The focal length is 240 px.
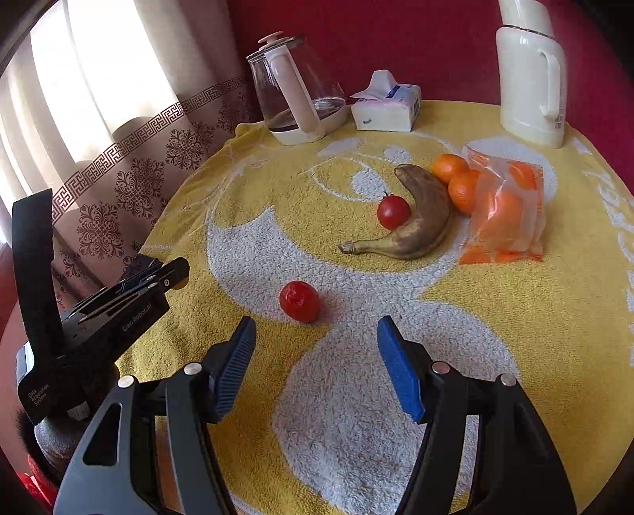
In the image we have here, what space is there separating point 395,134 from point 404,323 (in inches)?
11.49

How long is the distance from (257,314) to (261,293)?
0.02 m

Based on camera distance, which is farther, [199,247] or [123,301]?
[199,247]

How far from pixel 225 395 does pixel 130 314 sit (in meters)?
0.08

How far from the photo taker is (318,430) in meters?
0.12

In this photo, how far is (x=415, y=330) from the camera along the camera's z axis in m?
0.14

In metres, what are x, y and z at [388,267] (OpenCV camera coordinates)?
(0.056, 0.006, 0.179)

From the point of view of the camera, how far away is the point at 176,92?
539 mm

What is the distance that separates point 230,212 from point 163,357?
0.631 feet

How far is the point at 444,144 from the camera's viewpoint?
260 mm

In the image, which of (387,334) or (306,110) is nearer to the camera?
(387,334)

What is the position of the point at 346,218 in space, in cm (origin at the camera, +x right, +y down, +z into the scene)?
(3.0, -3.9, 22.9)

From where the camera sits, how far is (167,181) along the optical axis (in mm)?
617

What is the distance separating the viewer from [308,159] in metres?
0.32

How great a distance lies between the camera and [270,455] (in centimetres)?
11.1

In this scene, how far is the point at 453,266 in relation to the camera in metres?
0.16

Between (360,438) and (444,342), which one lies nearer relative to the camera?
(360,438)

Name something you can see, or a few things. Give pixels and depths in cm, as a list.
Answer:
- spotted banana (419, 221): 16.7 cm
